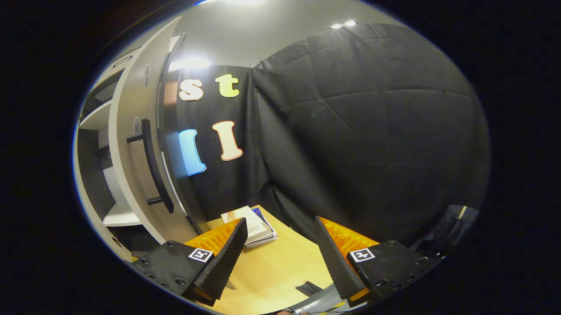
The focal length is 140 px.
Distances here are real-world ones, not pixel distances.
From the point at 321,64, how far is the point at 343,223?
105.0cm

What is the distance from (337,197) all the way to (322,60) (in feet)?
2.838

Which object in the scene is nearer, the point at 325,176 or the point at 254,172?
the point at 325,176

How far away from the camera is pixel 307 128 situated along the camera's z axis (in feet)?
2.398

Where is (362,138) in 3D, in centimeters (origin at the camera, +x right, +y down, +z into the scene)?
(35.0, -11.2, 52.2)

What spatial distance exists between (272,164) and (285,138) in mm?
242

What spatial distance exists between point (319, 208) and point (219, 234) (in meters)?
0.817

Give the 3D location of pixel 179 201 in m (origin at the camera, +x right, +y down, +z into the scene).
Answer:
(-0.289, 0.130, 0.302)

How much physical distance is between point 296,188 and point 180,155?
72.1cm

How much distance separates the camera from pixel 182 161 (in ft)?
1.757

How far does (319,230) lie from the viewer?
11.9 cm

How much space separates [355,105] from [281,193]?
0.858m

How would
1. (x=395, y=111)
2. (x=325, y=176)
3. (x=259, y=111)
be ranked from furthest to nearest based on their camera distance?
(x=259, y=111), (x=325, y=176), (x=395, y=111)

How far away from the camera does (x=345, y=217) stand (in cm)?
70.2

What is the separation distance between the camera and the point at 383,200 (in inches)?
19.66

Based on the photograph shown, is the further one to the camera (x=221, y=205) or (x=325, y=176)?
(x=221, y=205)

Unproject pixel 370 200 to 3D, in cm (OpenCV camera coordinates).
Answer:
(43.2, 22.0, 55.5)

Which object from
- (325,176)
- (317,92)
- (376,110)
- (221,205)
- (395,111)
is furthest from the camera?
(221,205)

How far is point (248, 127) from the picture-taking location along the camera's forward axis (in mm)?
1050

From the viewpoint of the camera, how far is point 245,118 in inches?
40.95

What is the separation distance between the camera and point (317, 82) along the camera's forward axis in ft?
1.979

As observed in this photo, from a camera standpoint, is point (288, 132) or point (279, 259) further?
point (288, 132)

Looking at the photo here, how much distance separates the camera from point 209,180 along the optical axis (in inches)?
31.87
